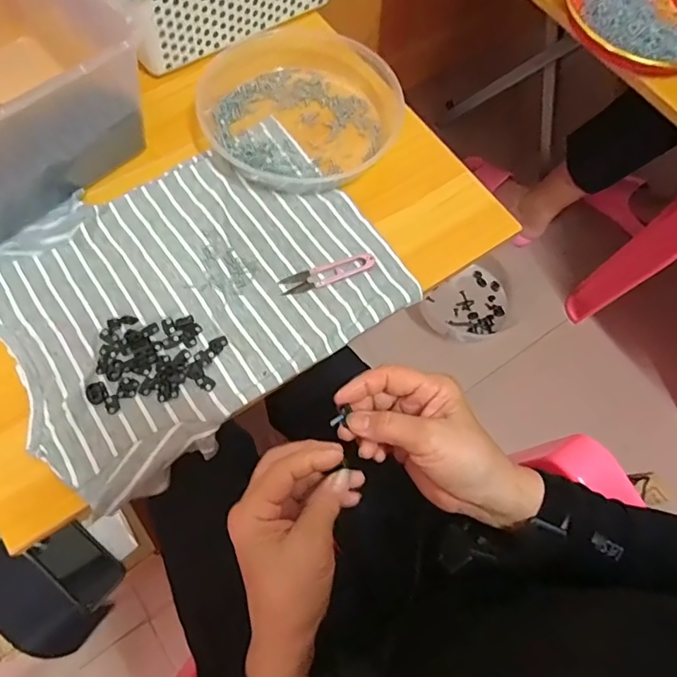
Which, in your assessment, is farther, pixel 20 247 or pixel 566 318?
pixel 566 318

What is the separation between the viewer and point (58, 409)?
0.461 meters

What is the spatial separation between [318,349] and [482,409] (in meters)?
0.762

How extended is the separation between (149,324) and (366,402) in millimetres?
246

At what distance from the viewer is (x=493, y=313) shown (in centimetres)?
110.9

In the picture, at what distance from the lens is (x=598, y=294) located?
1068mm

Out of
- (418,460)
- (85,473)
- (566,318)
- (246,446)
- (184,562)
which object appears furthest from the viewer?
(566,318)

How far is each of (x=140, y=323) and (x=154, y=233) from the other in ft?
0.350

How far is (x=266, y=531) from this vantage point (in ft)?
1.031

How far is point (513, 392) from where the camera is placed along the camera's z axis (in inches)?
45.27

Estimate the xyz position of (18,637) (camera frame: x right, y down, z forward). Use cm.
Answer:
(-50.4, 47.0, 77.1)

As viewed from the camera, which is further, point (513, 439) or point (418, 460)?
point (513, 439)

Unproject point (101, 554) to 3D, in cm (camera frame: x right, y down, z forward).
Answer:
(-38.6, 35.1, 80.6)

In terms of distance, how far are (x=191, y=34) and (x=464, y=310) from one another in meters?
0.733

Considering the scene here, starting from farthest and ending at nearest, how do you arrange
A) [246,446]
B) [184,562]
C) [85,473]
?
[246,446]
[184,562]
[85,473]

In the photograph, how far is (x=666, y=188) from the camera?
1141 mm

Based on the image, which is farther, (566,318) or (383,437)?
(566,318)

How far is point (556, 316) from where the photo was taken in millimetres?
1125

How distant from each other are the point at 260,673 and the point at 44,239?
457mm

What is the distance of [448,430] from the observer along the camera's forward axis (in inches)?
13.35

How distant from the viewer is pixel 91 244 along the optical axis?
526 mm

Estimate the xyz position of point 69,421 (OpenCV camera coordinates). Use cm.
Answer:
(-24.7, 7.7, 45.6)

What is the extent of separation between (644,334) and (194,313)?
0.938 meters
